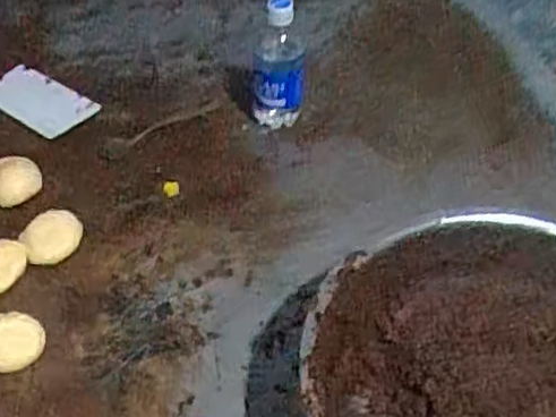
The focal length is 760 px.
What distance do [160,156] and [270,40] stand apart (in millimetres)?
252

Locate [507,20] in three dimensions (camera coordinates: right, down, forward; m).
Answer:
(0.458, -0.374, 1.534)

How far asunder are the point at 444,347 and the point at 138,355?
0.29 m

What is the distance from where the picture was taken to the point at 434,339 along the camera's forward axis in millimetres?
683

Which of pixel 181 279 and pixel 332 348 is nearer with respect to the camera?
pixel 332 348

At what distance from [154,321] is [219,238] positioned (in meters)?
0.12

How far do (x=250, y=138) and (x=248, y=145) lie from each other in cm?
1.6

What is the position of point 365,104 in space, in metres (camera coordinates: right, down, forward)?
(0.102, -0.122, 0.895)

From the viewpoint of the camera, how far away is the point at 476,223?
0.69m

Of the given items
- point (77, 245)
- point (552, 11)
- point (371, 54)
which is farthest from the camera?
point (552, 11)

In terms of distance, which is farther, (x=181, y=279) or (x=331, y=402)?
(x=181, y=279)

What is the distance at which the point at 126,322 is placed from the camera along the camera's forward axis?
0.75 m

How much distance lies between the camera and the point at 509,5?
1.50 meters

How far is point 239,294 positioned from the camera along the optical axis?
2.542 feet

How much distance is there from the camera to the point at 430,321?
26.95 inches

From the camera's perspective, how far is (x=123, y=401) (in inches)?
27.70

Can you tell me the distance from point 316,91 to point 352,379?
0.37m

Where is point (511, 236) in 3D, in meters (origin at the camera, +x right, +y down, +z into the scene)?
(0.210, 0.025, 0.694)

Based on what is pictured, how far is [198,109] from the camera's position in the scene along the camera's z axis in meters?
0.96

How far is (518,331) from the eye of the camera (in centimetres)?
67.9

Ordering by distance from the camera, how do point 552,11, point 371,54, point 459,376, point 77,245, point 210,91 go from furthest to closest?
1. point 552,11
2. point 210,91
3. point 371,54
4. point 77,245
5. point 459,376

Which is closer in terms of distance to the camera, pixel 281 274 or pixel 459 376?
pixel 459 376

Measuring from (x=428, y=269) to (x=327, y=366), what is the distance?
0.12 metres
